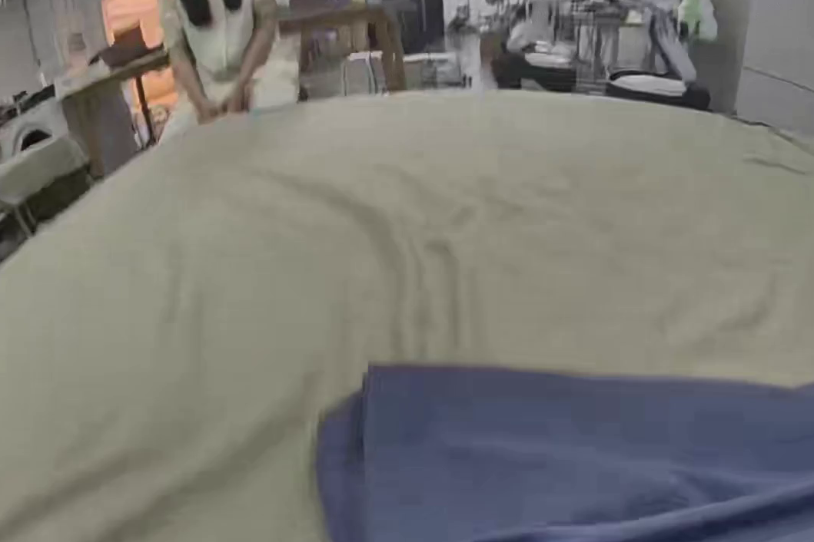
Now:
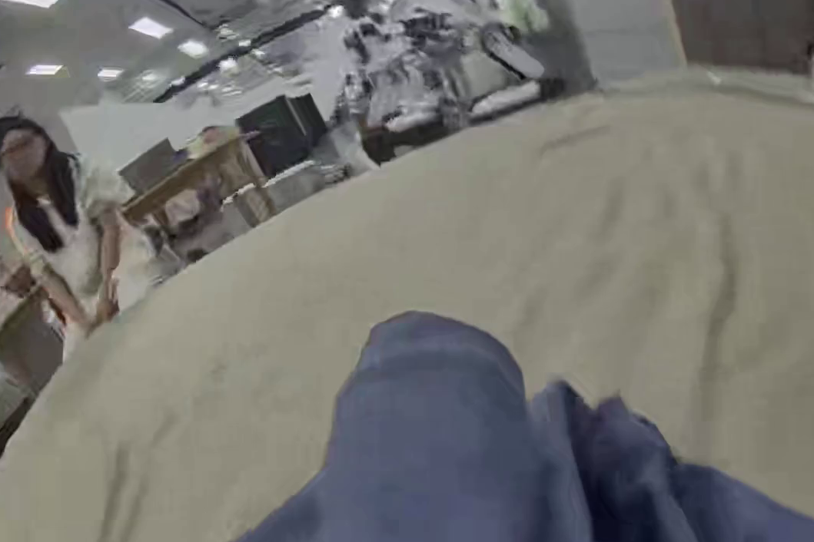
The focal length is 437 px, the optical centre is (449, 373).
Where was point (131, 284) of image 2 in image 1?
[275, 87]
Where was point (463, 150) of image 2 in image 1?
[666, 121]
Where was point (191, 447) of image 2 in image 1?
[532, 243]
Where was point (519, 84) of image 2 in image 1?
[665, 78]
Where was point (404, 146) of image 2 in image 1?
[534, 81]
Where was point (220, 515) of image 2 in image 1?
[620, 307]
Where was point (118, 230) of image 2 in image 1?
[273, 35]
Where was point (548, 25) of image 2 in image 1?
[713, 40]
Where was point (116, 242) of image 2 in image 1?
[268, 44]
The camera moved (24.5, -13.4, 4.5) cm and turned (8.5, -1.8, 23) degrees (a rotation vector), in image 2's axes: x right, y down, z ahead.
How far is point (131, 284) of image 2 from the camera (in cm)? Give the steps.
Same point in image 1: (275, 87)
Lens distortion: too large to triangulate
Depth ≈ 107.1 cm
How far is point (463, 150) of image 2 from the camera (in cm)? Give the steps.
Same point in image 1: (666, 121)
Lens distortion: too large to triangulate
Depth ≈ 75.8 cm
